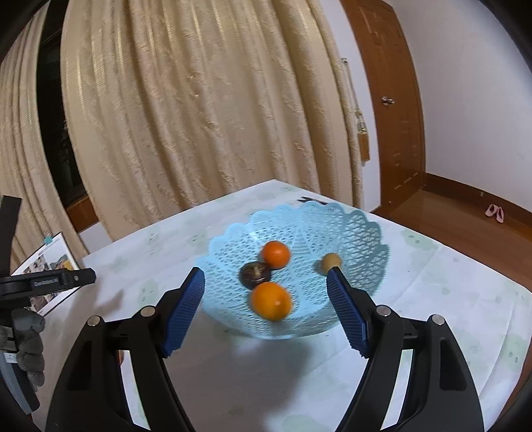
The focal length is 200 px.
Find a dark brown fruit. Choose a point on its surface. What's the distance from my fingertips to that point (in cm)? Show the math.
Where the fingertips would meet: at (265, 274), depth ~ 12.9 cm
Dark brown fruit: at (253, 273), depth ~ 23.0 cm
Forward = object depth - fingertip depth = 23.0 - 12.9 = 10.1 cm
Right of the fingertips ~ -1.3 cm
Down from the fingertips ~ 2.8 cm
Distance = sqrt(forward**2 + right**2 + down**2) = sqrt(10.1**2 + (-1.3)**2 + 2.8**2) = 10.6 cm
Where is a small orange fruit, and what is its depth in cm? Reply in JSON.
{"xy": [270, 300], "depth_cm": 18.2}
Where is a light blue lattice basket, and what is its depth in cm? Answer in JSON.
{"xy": [315, 230], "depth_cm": 28.5}
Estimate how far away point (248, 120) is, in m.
0.75
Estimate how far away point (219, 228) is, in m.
0.42
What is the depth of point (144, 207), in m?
0.60
